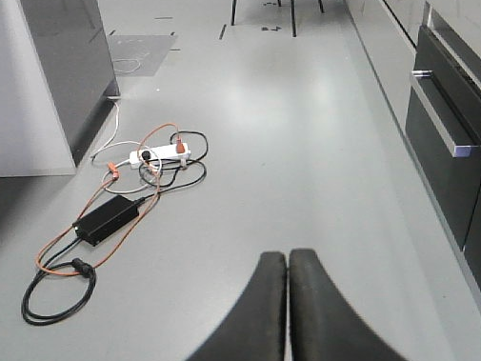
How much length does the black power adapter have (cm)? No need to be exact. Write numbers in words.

twenty-three centimetres

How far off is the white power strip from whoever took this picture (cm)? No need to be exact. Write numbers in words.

one hundred seventy-seven centimetres

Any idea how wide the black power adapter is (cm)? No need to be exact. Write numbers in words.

nine centimetres

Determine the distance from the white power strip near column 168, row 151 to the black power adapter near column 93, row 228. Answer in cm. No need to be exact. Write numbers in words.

forty-six centimetres

